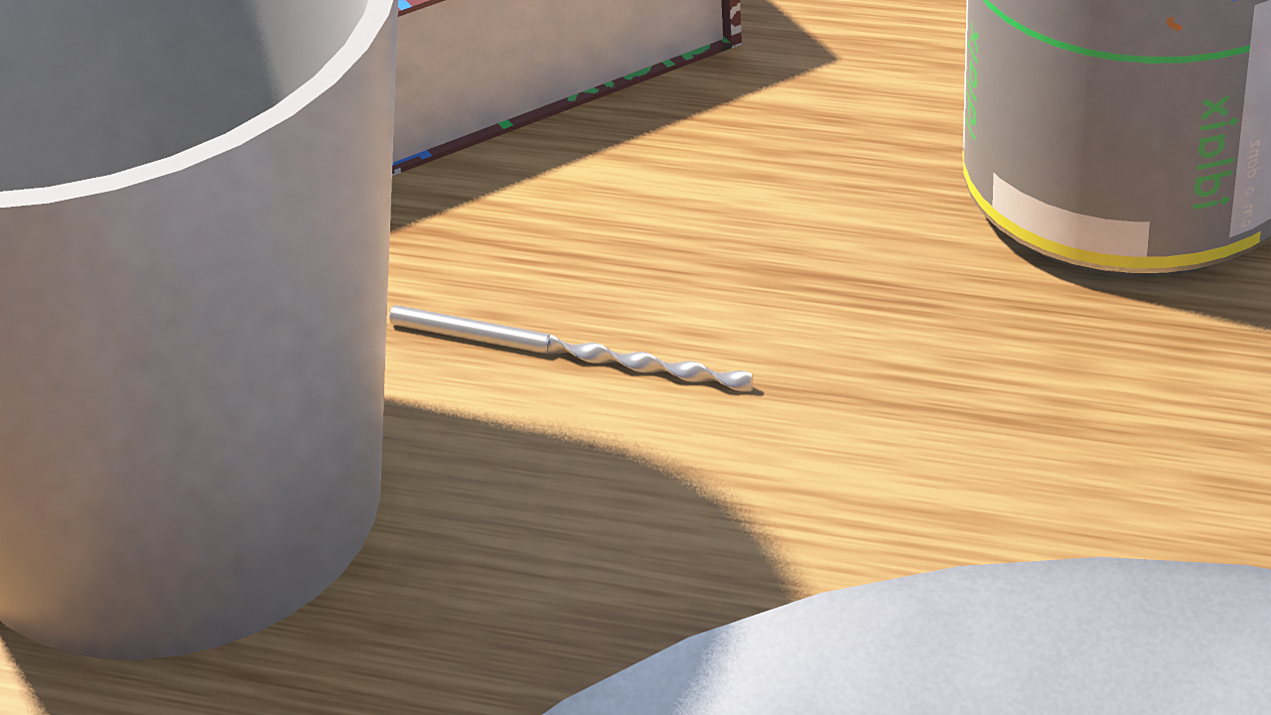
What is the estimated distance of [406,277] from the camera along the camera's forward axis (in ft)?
1.33

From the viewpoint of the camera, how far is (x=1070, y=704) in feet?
1.03

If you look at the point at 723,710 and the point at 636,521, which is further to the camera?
the point at 636,521

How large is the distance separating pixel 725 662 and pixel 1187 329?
0.342 ft

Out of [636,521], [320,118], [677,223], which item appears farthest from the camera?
[677,223]

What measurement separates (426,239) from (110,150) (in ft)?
0.20

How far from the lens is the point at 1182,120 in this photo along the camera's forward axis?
0.37 meters

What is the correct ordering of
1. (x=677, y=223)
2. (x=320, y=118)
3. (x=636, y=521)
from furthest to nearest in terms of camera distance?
(x=677, y=223) > (x=636, y=521) > (x=320, y=118)

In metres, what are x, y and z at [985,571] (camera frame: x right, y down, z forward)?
(0.044, 0.027, 0.327)

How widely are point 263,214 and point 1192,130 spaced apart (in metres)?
0.14

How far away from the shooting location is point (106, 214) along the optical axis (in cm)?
28.5

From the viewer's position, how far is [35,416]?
0.31 m

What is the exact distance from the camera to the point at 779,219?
1.344 feet

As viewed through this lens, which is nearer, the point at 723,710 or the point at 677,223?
the point at 723,710

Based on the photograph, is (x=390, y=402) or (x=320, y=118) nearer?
(x=320, y=118)

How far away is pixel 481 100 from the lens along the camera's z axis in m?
0.43

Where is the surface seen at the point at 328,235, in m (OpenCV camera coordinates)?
(-0.037, -0.014, 0.310)

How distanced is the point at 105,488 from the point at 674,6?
15.9 cm

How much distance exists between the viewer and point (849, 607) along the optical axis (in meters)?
0.32

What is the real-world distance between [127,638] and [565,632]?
0.188 feet

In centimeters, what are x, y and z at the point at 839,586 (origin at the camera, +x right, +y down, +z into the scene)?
(2.7, 3.0, 34.8)

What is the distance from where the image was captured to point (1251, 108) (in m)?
0.37

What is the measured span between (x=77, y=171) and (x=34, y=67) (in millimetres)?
17
